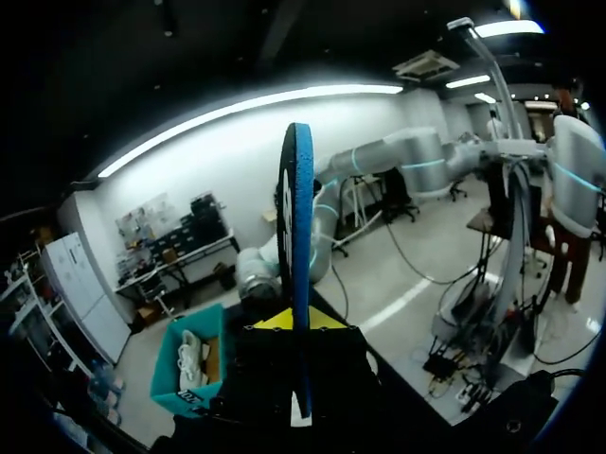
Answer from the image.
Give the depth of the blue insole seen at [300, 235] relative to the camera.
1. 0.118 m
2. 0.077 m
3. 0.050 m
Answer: 2
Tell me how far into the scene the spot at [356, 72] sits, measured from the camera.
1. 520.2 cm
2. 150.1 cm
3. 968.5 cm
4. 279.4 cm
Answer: 4
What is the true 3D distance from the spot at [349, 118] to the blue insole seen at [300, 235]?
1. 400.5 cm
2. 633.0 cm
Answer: 1
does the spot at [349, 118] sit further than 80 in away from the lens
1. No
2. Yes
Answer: 2
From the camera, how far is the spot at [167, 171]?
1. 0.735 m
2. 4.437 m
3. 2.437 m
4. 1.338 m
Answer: 3
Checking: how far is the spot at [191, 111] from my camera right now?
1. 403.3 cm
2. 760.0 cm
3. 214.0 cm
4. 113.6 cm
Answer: 3
